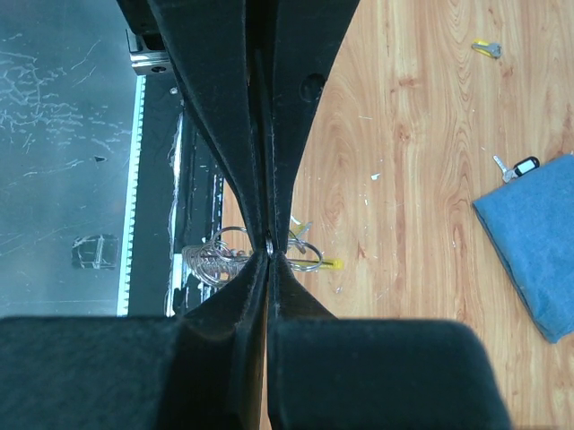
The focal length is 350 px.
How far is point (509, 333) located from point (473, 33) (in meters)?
0.494

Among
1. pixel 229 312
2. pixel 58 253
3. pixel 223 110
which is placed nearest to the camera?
pixel 229 312

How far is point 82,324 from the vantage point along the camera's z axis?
0.109 ft

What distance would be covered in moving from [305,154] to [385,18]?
27.3 cm

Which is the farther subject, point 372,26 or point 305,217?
point 372,26

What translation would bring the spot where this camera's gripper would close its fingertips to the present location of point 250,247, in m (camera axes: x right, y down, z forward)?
(-0.041, 0.030, 0.345)

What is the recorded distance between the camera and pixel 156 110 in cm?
50.0

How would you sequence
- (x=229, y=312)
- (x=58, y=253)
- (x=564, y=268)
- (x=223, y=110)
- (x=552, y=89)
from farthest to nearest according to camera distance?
(x=552, y=89), (x=564, y=268), (x=58, y=253), (x=223, y=110), (x=229, y=312)

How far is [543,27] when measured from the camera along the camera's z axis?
0.605 metres

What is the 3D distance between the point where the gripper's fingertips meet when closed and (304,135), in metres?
0.056

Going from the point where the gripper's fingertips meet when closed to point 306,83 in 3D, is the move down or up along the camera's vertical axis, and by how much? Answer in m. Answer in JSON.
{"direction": "up", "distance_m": 0.058}

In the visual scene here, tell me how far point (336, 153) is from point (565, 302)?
0.410m

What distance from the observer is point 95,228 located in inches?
18.52

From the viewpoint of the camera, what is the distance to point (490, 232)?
0.532 metres

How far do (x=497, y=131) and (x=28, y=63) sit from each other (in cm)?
71.9

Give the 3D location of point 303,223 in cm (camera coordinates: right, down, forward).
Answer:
(2.8, 1.5, 50.9)

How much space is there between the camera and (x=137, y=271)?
1.545 feet

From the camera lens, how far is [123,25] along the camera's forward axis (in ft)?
1.678

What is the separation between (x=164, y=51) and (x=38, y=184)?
43.2 centimetres

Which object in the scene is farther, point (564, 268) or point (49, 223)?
point (564, 268)

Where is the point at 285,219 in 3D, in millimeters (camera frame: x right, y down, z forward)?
(1, 3, 142)

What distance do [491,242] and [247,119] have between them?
550 mm

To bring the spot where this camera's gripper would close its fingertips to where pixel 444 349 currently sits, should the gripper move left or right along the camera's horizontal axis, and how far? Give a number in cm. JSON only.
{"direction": "right", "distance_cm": 2.1}

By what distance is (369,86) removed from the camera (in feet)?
1.803

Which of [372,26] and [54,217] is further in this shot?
[372,26]

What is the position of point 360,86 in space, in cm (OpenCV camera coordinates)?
(12.1, -19.9, 54.8)

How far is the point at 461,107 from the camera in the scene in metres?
0.565
